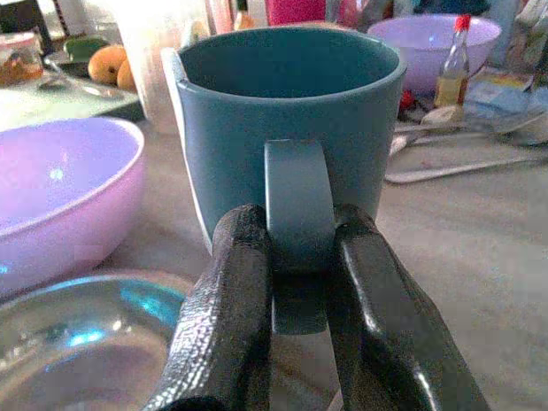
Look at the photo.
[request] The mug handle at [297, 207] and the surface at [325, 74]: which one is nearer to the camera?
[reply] The mug handle at [297, 207]
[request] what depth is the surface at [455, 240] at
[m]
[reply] 0.193 m
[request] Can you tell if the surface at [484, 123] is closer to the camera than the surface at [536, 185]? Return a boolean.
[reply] False
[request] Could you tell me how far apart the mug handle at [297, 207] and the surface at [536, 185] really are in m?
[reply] 0.222 m
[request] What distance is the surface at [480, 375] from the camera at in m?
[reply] 0.132 m
